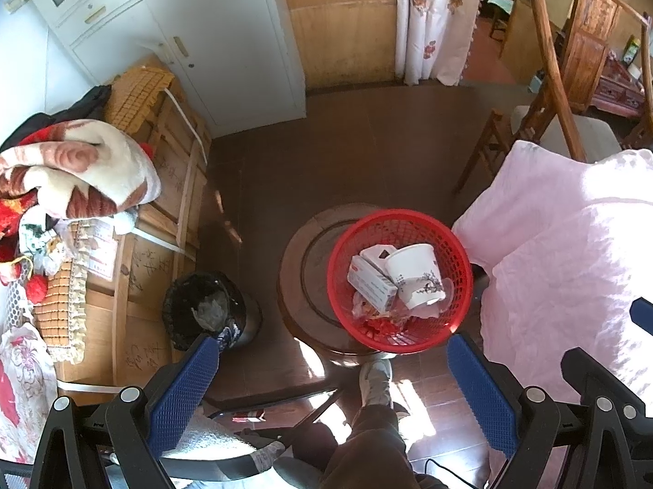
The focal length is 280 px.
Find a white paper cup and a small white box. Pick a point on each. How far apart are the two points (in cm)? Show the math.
White paper cup: pixel (412, 267), depth ≈ 39.0 cm
Small white box: pixel (374, 286), depth ≈ 41.5 cm
Offset across the image ≈ 5.9 cm
Depth offset = 41.5 − 39.0 = 2.5 cm
Total distance = √(offset across the image² + depth offset²) = √(5.9² + 2.5²) = 6.4 cm
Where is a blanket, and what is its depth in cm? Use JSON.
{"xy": [102, 176], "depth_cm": 42.3}
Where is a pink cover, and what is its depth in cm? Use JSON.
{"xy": [570, 241], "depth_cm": 20.0}
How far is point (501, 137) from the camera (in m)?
0.626
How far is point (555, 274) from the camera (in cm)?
22.1
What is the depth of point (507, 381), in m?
0.071
